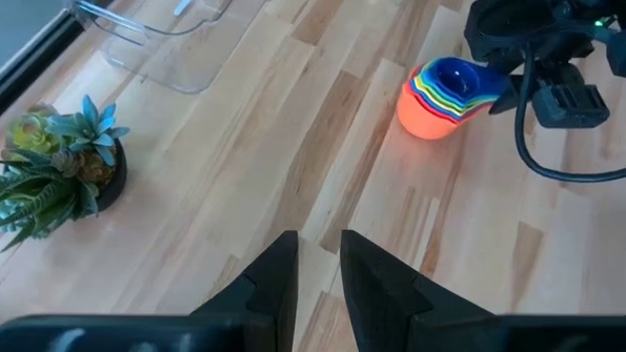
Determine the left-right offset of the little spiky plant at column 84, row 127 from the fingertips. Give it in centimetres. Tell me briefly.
Around 18.8 centimeters to the left.
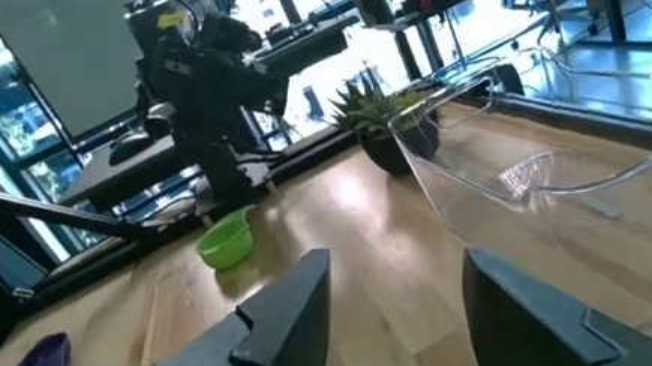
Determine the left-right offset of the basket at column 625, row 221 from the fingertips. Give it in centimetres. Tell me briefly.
Around 18.8 centimeters to the right.
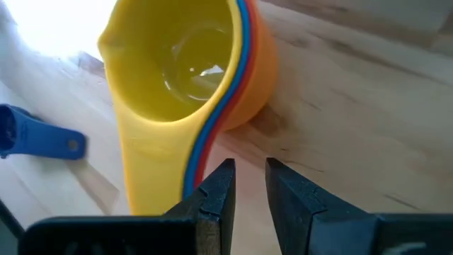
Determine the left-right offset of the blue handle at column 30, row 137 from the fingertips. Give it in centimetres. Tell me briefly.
Around 21.1 centimeters to the left.
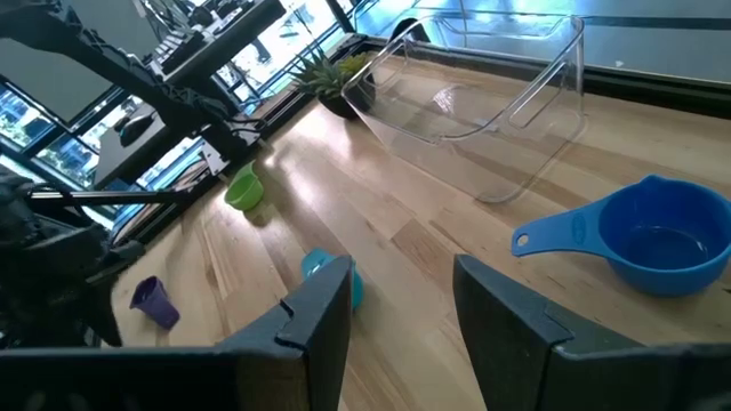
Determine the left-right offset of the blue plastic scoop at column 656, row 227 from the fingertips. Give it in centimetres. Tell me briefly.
Around 20.7 centimeters to the right.
